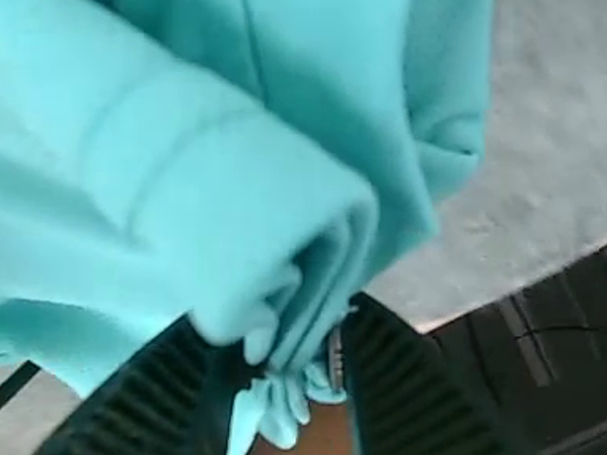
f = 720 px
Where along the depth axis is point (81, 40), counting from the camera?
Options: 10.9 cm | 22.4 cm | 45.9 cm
10.9 cm

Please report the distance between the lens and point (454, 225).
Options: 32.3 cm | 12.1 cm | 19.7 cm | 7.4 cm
19.7 cm

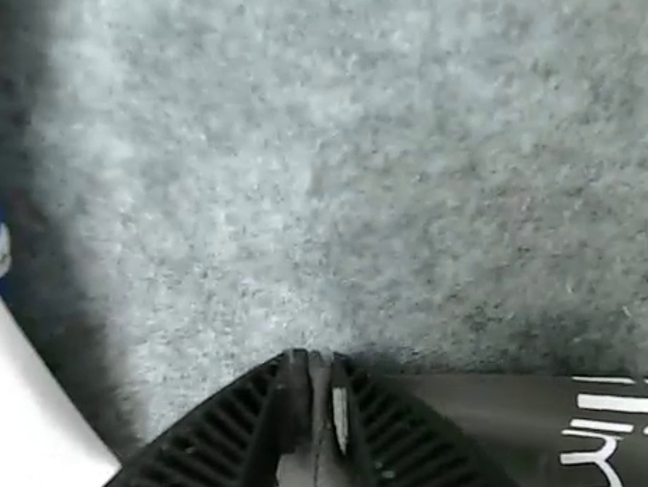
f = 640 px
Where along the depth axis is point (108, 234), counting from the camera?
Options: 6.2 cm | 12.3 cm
12.3 cm

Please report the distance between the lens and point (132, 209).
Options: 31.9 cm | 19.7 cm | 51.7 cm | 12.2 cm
12.2 cm

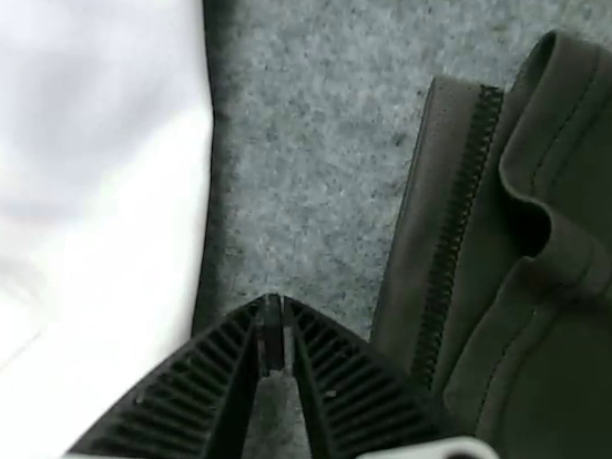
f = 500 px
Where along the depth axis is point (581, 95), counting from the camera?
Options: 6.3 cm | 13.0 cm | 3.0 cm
13.0 cm

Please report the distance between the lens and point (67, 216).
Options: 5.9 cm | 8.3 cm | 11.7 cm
11.7 cm

